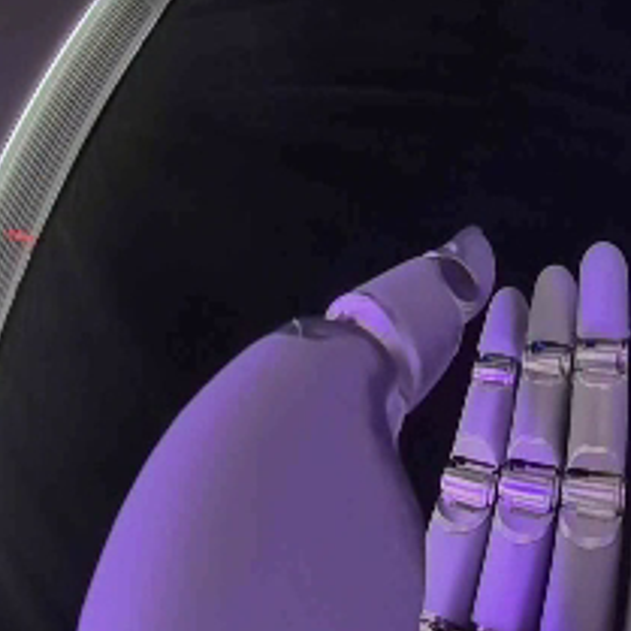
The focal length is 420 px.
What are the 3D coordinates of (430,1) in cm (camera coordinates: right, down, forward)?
(20.3, -50.7, 71.1)

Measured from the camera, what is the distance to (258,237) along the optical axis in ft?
2.321

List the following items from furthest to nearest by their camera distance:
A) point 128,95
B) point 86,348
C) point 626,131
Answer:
1. point 128,95
2. point 86,348
3. point 626,131

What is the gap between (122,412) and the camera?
2.479ft

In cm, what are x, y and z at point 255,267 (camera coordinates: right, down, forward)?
(-10.2, -6.6, 69.3)

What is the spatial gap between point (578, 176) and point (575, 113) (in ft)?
0.330

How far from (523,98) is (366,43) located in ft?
1.046

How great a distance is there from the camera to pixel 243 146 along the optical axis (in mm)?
795

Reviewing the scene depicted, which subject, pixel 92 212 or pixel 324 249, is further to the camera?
pixel 92 212

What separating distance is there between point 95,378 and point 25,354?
1.244 feet

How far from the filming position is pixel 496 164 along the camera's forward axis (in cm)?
55.5

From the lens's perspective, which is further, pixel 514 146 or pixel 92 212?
pixel 92 212

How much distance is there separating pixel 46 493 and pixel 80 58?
1029mm

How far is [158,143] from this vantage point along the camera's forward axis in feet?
3.102

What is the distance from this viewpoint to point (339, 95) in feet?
2.375

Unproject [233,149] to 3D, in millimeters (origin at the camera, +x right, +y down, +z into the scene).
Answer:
(-168, -268, 805)

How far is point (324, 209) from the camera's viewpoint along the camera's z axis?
2.169 ft

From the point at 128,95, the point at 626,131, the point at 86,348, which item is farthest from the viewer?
the point at 128,95

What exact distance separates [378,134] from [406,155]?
0.211ft

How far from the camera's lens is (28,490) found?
851mm

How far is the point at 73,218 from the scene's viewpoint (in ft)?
3.454

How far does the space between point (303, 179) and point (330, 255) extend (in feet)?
0.458

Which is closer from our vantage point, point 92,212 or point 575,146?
point 575,146
